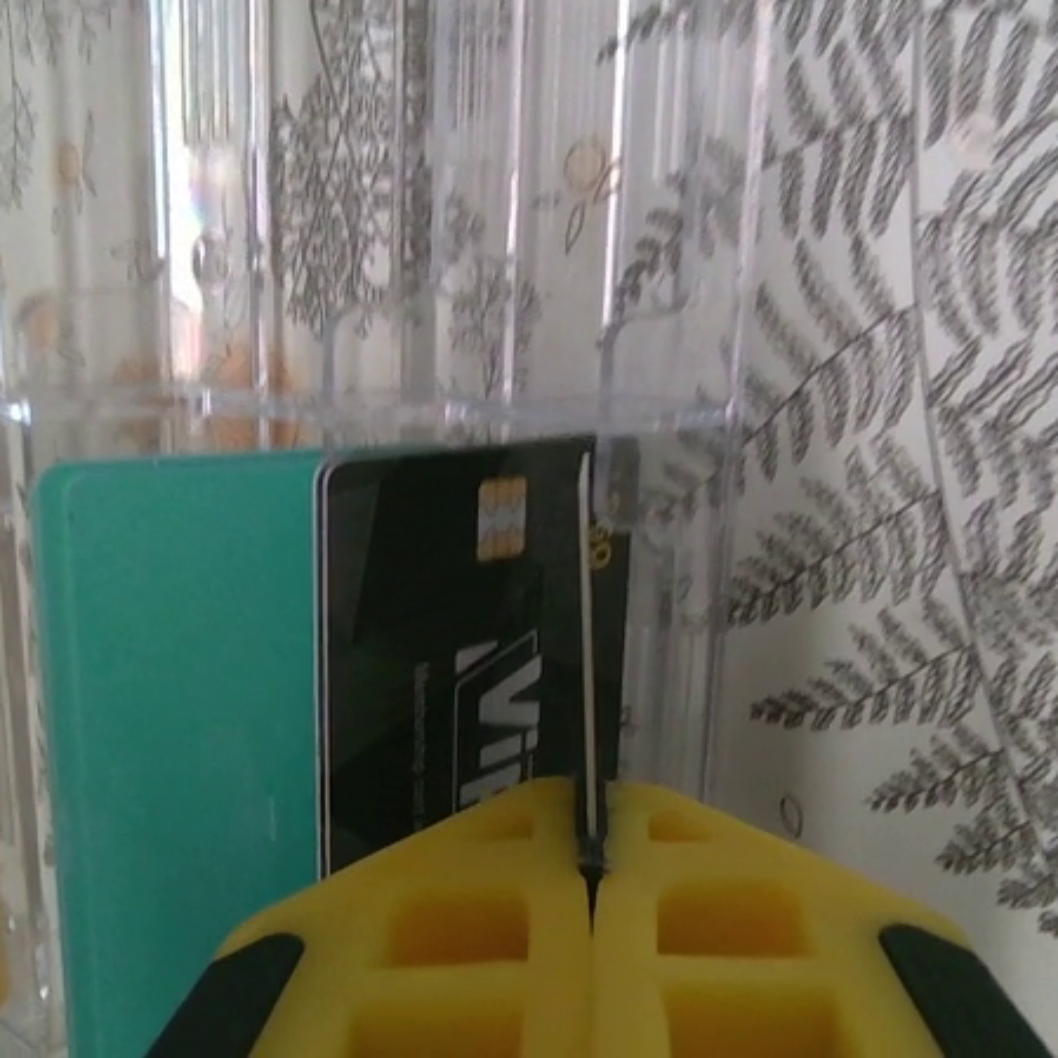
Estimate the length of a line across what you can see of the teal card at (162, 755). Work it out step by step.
Actual size ≈ 3.1 cm
Edge pixels: (50, 755), (316, 755)
Size in the image = 316 − 50 = 266 px
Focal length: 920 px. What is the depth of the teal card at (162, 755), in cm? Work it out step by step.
Distance = focal length × actual size ÷ size in the image = 920 × 3.1 ÷ 266 = 10.7 cm
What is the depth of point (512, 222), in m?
0.152
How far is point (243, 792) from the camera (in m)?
0.117
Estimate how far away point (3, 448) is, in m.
0.246
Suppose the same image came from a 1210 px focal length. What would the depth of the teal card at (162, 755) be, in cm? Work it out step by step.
Distance = focal length × actual size ÷ size in the image = 1210 × 3.1 ÷ 266 = 14.1 cm
